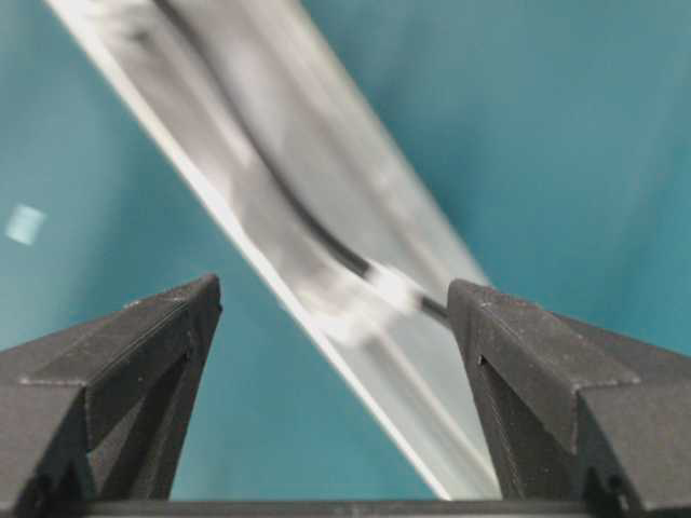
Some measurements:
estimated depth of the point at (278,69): 240 mm.
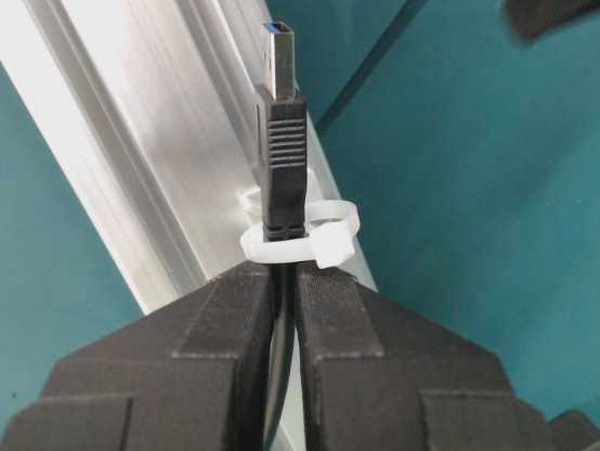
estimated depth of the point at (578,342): 257 mm.
